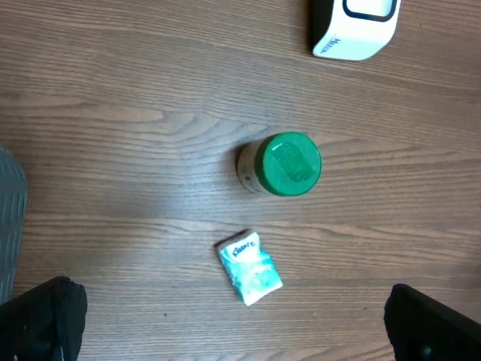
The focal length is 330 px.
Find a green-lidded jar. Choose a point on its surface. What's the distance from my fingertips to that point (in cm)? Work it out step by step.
Where the fingertips would meet: pixel (227, 296), depth ≈ 9.5 cm
Green-lidded jar: pixel (281, 159), depth ≈ 32.1 cm
Forward = object depth − fingertip depth = 32.1 − 9.5 = 22.6 cm
Right of the fingertips ≈ 5.0 cm
Down from the fingertips ≈ -5.5 cm
Distance = √(forward² + right² + down²) = √(22.6² + 5.0² + (-5.5)²) = 23.8 cm
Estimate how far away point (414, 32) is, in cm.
47.5
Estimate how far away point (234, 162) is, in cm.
39.8
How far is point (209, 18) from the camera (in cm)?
39.0
